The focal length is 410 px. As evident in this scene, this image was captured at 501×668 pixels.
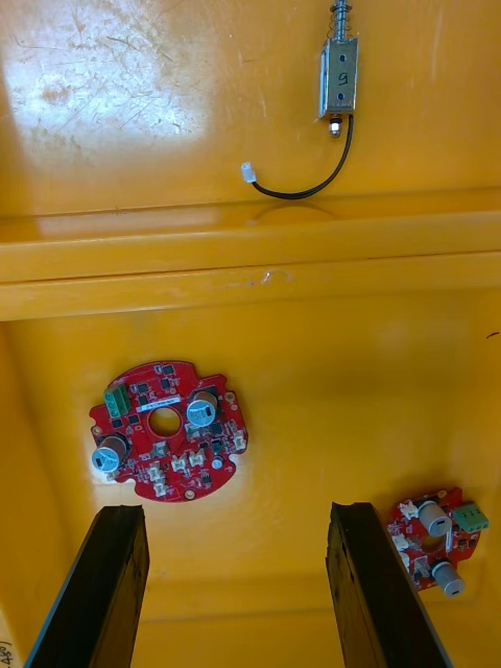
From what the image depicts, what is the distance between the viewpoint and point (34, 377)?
0.796ft

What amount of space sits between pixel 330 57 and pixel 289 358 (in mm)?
151

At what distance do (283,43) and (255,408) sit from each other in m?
0.192

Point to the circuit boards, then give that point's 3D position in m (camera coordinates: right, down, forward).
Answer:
(166, 434), at (-0.045, 0.068, 0.252)

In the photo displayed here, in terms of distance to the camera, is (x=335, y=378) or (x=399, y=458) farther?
(x=399, y=458)

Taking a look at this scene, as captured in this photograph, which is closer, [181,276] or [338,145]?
[181,276]

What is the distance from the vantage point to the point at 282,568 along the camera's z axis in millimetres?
297

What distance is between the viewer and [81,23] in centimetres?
18.3

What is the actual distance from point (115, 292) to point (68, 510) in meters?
0.193

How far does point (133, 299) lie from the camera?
161 millimetres

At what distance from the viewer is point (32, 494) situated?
0.821ft

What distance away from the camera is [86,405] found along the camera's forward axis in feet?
0.817

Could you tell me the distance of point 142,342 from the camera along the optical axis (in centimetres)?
23.6

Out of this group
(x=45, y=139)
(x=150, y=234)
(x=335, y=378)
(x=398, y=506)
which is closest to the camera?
(x=150, y=234)

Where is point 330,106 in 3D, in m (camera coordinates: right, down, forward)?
(0.041, -0.098, 0.184)

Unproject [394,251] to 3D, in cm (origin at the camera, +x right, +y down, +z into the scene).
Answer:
(5.8, -2.8, 15.6)

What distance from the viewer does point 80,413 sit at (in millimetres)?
251

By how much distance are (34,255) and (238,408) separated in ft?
0.458
